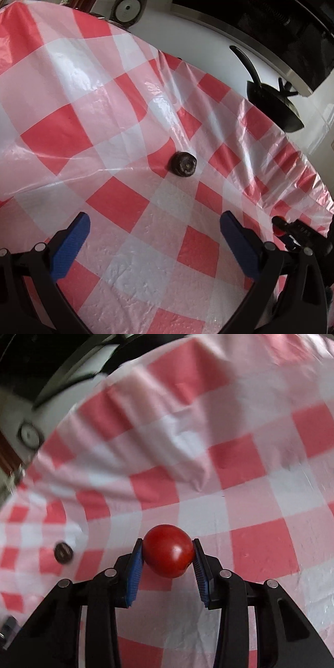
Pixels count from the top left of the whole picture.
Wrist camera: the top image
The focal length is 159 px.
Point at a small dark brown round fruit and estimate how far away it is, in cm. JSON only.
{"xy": [183, 163], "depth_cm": 25.3}
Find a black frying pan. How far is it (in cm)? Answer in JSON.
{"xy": [271, 102], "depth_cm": 39.2}
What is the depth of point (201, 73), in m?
0.26
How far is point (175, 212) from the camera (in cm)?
19.7
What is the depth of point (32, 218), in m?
0.11
